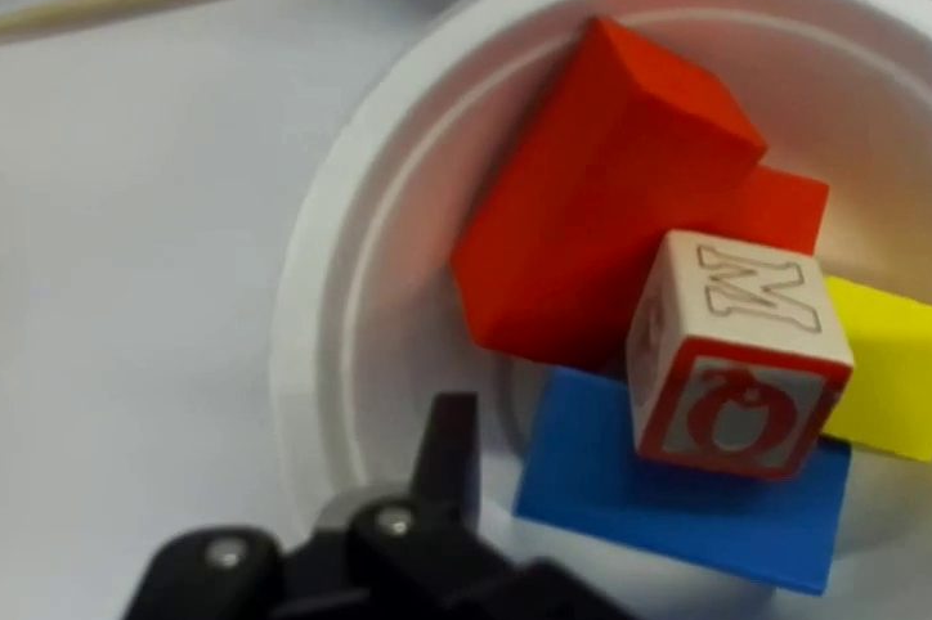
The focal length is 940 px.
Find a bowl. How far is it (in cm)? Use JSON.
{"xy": [314, 346], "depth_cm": 15.3}
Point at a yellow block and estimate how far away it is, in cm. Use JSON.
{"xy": [897, 369], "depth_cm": 18.8}
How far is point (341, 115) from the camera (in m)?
0.221
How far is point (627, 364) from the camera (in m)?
0.184
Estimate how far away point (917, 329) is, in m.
0.190
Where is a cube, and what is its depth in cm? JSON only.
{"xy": [738, 359], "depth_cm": 15.5}
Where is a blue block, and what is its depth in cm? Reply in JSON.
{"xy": [681, 512], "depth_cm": 18.2}
